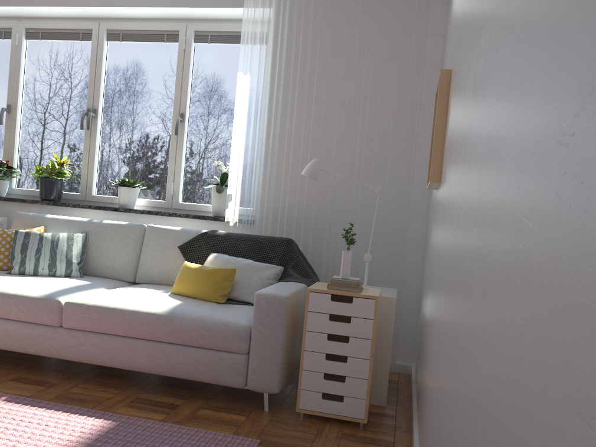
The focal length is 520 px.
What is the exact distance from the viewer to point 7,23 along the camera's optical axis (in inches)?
175

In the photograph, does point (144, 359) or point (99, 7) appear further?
point (99, 7)

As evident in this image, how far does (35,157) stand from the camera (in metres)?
4.42

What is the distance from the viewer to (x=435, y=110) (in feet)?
9.00

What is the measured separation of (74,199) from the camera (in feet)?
14.1

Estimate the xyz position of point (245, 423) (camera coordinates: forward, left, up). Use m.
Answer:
(2.44, 0.24, -0.94)

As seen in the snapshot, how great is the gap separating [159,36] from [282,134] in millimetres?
1433

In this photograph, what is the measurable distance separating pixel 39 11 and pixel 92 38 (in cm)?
46

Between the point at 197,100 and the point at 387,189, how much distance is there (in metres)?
1.69

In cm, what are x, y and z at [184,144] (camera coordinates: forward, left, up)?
(411, 89, 62)

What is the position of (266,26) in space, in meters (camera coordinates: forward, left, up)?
(3.68, 0.22, 1.37)

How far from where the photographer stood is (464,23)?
185 centimetres

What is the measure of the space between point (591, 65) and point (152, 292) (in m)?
2.92

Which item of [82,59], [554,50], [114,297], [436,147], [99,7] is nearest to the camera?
[554,50]

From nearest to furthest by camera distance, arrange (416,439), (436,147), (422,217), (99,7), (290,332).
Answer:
(416,439) → (436,147) → (290,332) → (422,217) → (99,7)

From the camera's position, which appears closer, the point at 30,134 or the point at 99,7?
the point at 99,7

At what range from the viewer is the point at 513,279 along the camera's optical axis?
0.61 meters

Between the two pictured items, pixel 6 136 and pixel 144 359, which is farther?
pixel 6 136

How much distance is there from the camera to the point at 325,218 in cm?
356

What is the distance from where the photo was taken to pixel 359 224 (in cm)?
355

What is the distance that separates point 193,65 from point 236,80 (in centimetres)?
38

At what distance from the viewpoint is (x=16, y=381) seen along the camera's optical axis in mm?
2718

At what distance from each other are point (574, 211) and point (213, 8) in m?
3.86
